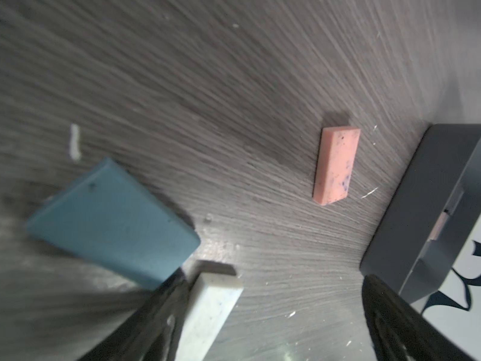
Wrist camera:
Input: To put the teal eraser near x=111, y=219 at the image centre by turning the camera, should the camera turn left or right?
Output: left
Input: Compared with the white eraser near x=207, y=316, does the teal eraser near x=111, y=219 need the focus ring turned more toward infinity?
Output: no
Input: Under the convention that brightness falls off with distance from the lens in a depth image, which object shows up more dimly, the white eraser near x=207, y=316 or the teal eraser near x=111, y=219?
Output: the white eraser
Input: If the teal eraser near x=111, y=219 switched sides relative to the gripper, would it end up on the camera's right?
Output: yes
